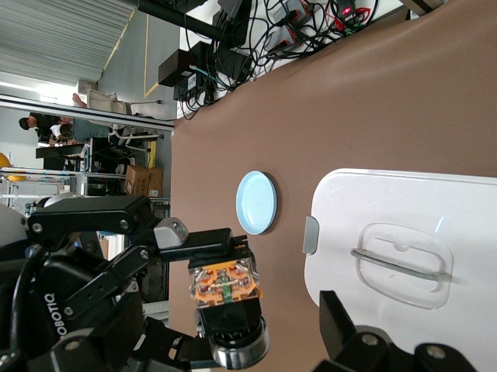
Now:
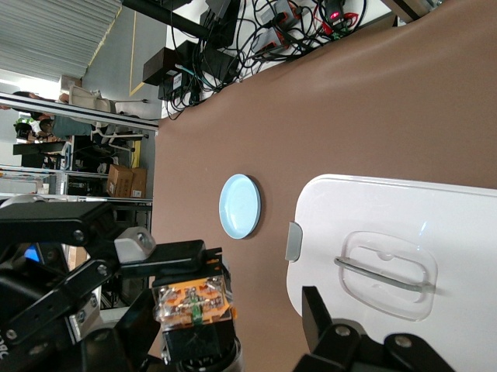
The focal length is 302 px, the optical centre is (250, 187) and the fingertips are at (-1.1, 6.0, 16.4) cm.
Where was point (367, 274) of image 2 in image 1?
[384, 265]
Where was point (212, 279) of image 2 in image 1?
[240, 262]
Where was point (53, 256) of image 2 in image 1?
[92, 248]
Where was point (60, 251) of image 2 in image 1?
[97, 243]
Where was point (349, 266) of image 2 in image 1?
[366, 258]
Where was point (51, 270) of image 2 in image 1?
[97, 256]
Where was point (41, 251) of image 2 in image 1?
[82, 243]
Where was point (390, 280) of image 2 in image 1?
[407, 270]
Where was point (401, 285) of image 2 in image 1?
[417, 275]
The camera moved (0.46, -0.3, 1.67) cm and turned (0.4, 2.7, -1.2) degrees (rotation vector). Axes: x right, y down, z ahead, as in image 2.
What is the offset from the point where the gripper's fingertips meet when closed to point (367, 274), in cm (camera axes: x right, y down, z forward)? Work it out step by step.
Same point in image 1: (384, 265)
Lens distortion: small
Without the rotation = (384, 265) rotated by (-0.4, -2.7, 1.2) degrees = (366, 268)
Disparity in y = 268 - 274 = -6 px, too small to triangulate
Depth by eye ≈ 35.6 cm
Right of the camera ≈ 14.0 cm
Down from the camera ≈ 10.4 cm
From the fingertips = (right, down, depth) - fingertips = (14.0, 10.4, 35.6) - (-1.1, 6.0, 16.4) = (15.1, 4.4, 19.2) cm
Between the fingers? no
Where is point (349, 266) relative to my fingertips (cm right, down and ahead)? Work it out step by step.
Same point in image 1: (366, 258)
Lens distortion: small
Without the rotation = (366, 258) rotated by (-0.4, -2.7, 1.2) degrees = (349, 261)
Disparity in y = 261 - 266 = -5 px, too small to triangulate
Depth by eye ≈ 37.6 cm
Right of the camera ≈ 12.5 cm
Down from the camera ≈ 10.0 cm
From the fingertips = (right, down, depth) - fingertips = (12.5, 10.0, 37.6) - (-1.1, 6.0, 16.4) = (13.6, 4.0, 21.2) cm
Between the fingers? no
